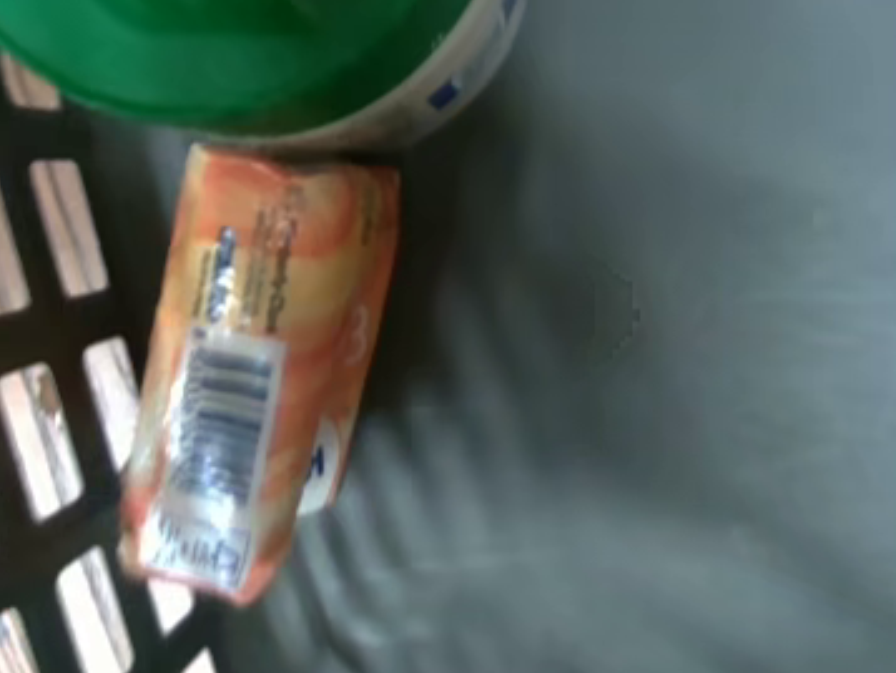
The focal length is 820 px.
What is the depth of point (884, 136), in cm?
14.9
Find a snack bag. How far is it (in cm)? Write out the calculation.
Location: (279, 259)
Edges: (211, 590), (299, 168)
Apparent size = √((299 - 211)² + (590 - 168)²) = 431 px
Real size ≈ 7.0 cm
Distance from the camera = focal length · real size / apparent size = 820 · 7.0 / 431 = 13.3 cm
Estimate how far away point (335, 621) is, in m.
0.192
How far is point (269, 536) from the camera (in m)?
0.135
